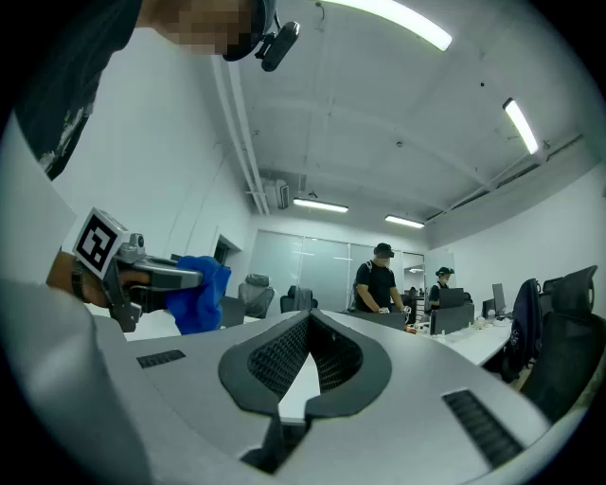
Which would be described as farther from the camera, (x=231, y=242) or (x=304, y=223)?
(x=304, y=223)

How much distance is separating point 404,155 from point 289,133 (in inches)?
85.46

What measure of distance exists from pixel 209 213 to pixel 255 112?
1.723 metres

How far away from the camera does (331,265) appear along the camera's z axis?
11.021 ft

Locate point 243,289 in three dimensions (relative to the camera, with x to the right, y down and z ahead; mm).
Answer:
(-909, 658, 1792)

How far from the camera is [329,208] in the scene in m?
2.952

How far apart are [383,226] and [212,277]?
4.315 m

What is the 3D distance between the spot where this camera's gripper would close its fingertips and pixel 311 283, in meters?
3.208

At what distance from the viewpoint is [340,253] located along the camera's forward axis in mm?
3468

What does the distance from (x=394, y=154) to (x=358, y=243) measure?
7.259ft

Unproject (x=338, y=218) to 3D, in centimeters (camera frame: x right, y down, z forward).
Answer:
(74.7, -61.0, 373.8)

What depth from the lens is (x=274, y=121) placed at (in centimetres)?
188.4

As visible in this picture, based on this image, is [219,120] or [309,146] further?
[309,146]

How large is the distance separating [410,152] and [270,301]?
3430 mm

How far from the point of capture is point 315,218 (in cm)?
365.8

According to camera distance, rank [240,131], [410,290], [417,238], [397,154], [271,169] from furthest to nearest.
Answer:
[417,238]
[410,290]
[271,169]
[397,154]
[240,131]

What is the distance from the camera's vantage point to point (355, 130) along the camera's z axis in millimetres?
1952

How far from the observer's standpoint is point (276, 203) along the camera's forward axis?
3.390 meters

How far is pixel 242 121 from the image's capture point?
132.6 cm

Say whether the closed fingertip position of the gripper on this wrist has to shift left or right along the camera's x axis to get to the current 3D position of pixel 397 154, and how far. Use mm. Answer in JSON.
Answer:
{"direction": "right", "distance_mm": 1644}

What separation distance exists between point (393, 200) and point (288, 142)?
306.1 centimetres

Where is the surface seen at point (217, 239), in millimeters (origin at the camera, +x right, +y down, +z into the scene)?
(-1475, -32, 2030)

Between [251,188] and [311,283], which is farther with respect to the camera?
[311,283]

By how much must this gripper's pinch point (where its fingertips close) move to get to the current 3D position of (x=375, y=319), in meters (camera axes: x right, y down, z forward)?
(0.472, 0.510, 0.792)

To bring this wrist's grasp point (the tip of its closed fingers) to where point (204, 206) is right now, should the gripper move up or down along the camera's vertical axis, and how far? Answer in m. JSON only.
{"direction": "up", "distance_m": 0.503}

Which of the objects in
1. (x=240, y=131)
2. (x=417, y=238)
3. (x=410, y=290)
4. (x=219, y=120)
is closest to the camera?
(x=219, y=120)

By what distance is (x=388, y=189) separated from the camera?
117.12 inches
